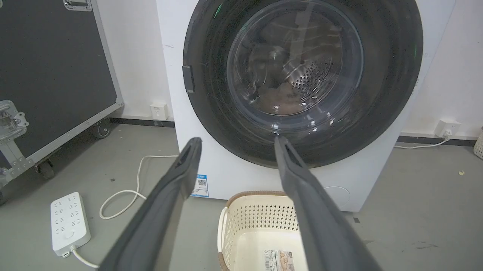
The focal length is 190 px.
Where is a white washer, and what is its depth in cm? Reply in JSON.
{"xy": [368, 61], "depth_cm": 38.6}
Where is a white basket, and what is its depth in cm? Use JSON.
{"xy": [259, 233], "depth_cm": 58.8}
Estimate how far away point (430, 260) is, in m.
0.51
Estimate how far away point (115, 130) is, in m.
1.18
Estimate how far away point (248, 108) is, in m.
0.52
